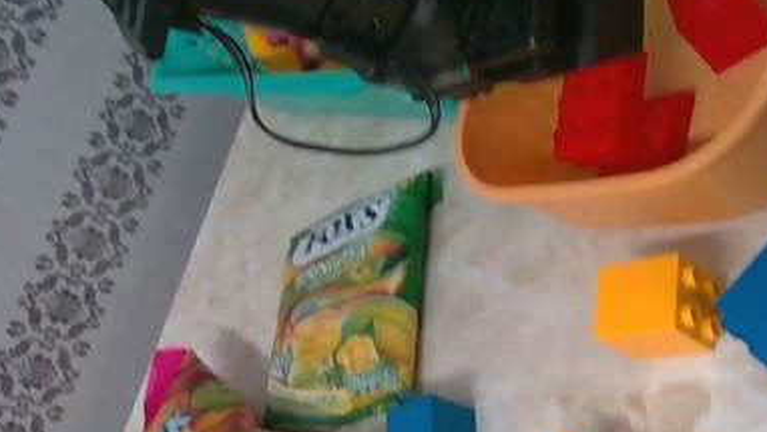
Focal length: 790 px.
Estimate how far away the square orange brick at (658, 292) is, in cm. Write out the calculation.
Real size: about 4.1 cm
Edge pixels: (658, 256), (658, 356)
Size in the image = 356 - 256 = 100 px
Depth = focal length * real size / size in the image = 790 * 4.1 / 100 = 32.4 cm
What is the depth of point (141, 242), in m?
0.738
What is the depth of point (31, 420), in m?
0.677
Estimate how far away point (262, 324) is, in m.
0.577
